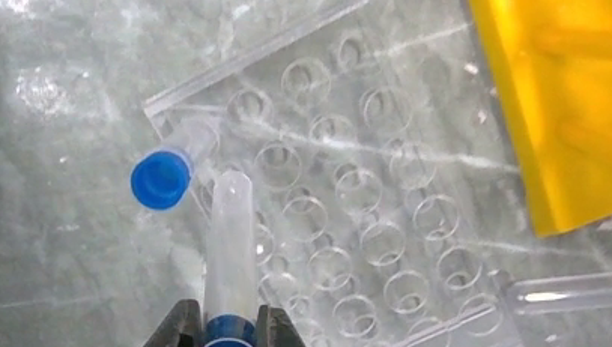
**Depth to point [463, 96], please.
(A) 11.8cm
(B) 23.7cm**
B

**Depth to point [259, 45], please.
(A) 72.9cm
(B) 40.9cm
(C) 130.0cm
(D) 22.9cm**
D

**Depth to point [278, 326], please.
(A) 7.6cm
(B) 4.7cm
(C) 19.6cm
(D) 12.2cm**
D

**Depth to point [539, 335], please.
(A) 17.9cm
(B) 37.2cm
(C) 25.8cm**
C

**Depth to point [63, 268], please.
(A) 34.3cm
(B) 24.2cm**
B

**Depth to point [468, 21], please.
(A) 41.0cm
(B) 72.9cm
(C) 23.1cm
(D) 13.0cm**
C

